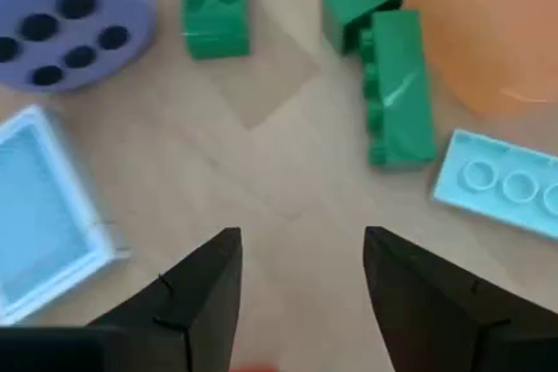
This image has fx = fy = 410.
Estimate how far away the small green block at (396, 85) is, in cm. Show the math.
Actual size: about 6.3 cm
Edges: (390, 12), (403, 165)
Apparent size = sqrt((403 - 390)^2 + (165 - 12)^2) = 154 px
Distance = focal length * actual size / apparent size = 410 * 6.3 / 154 = 16.8 cm
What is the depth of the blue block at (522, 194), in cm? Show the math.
Actual size: about 3.2 cm
Edges: (514, 224), (535, 150)
Apparent size = sqrt((535 - 514)^2 + (224 - 150)^2) = 77 px
Distance = focal length * actual size / apparent size = 410 * 3.2 / 77 = 17.0 cm
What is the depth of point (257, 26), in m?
0.21
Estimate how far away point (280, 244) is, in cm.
19.0
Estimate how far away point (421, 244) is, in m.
0.18
